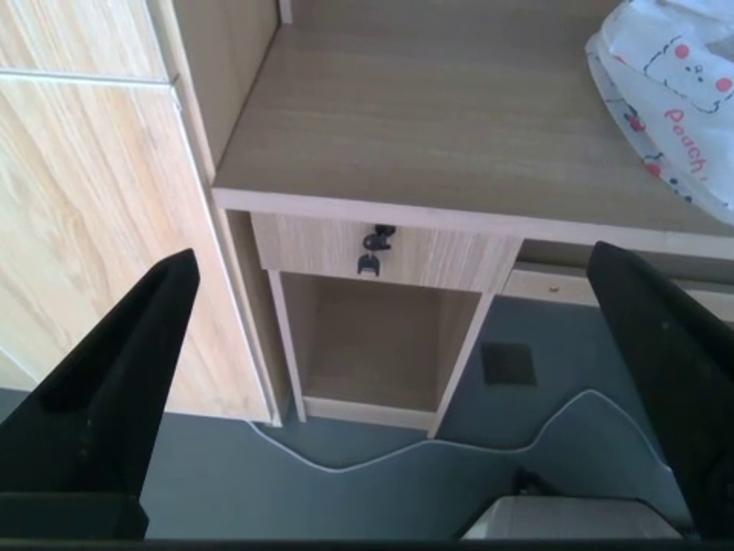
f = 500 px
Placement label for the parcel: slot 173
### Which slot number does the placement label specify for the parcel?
Slot 173

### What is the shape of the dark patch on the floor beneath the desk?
Square

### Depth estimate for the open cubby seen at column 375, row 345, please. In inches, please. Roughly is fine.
43

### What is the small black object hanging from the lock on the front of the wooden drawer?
A key

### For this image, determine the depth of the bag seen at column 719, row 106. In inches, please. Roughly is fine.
17

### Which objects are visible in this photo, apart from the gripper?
Desk, drawer with lock and key, open compartment, wooden cabinet, white printed bag, white cable

